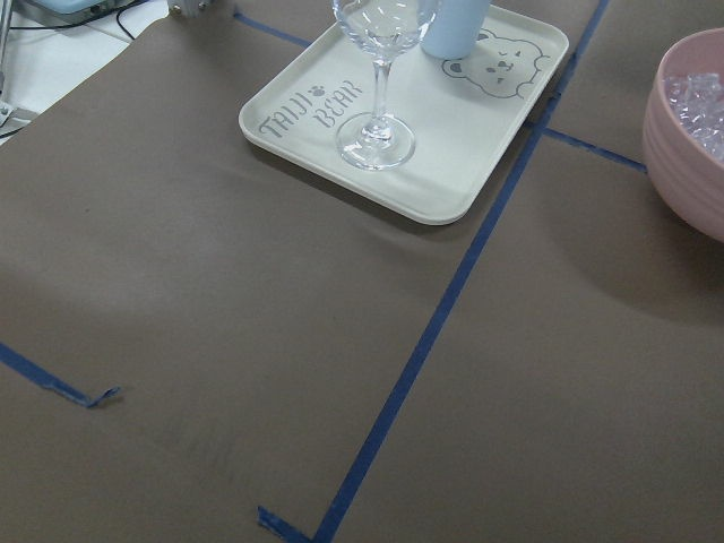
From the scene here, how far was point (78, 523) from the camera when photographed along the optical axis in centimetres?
29.9

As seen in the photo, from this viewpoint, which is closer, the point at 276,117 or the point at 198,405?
the point at 198,405

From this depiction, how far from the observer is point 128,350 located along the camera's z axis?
356 mm

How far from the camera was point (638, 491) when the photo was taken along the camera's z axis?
31.8 centimetres

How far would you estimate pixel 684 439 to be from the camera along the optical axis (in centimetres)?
33.6

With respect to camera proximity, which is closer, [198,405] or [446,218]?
[198,405]

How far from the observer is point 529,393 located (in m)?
0.35

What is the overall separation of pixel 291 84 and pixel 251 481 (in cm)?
36.0

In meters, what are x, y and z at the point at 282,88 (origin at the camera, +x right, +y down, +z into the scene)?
(-0.076, -0.176, 0.499)

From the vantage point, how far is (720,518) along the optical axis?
1.021 ft

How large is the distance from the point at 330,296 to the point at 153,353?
0.13m

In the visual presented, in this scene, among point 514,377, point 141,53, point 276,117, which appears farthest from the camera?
point 141,53

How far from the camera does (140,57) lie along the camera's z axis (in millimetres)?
522

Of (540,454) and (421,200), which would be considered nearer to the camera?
(540,454)

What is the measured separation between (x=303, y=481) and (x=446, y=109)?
352 millimetres

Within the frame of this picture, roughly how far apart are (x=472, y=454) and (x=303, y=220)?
0.21 m

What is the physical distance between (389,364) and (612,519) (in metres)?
0.16

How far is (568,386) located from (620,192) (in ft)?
0.63

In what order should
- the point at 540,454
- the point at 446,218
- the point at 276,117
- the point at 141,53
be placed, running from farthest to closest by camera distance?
the point at 141,53 > the point at 276,117 > the point at 446,218 > the point at 540,454

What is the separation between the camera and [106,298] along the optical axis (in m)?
0.38

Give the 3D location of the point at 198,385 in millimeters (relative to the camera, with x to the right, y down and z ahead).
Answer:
(-107, 72, 345)

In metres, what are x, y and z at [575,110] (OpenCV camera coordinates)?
(0.203, -0.157, 0.503)

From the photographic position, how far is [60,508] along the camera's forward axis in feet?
0.99
